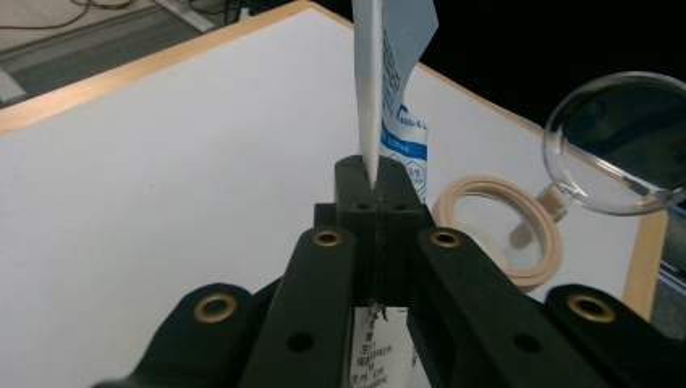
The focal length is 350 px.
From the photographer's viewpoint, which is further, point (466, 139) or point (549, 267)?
point (466, 139)

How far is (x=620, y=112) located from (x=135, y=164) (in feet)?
1.187

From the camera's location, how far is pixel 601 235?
353 millimetres

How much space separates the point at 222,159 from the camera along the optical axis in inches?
13.09

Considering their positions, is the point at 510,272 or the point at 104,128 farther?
the point at 104,128

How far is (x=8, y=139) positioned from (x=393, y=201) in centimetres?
37.9

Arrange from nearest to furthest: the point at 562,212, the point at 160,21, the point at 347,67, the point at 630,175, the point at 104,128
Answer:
the point at 630,175
the point at 562,212
the point at 104,128
the point at 347,67
the point at 160,21

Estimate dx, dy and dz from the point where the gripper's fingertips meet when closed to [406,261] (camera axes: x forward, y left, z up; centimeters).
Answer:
(-2.0, -1.1, -2.1)

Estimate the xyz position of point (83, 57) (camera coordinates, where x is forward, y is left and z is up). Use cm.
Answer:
(138.6, 103.4, 54.6)

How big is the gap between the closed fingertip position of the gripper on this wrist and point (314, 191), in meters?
0.222

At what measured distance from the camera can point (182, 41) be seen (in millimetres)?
1563

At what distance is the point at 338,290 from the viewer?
63 mm

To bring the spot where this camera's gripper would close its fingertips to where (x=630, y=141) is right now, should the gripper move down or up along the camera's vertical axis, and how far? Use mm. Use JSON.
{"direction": "up", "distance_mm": 25}

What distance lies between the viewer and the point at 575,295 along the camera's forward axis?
6.4cm

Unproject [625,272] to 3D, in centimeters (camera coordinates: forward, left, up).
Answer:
(33.2, -26.9, -7.4)

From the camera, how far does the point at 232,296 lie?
0.209 ft

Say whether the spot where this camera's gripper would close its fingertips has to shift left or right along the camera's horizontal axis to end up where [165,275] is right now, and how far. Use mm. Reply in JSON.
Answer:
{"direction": "left", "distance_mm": 136}

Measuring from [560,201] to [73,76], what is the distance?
5.396 ft

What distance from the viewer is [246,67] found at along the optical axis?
424 millimetres

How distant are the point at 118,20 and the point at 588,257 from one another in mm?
1964

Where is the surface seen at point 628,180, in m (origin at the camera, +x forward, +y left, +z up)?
(0.201, -0.165, 0.008)

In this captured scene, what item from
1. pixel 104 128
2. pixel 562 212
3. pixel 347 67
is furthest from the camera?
pixel 347 67

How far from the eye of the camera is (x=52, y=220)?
0.882ft

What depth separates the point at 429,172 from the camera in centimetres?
36.7

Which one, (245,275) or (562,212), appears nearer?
(562,212)

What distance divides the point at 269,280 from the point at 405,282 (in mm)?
200

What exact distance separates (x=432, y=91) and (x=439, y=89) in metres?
0.011
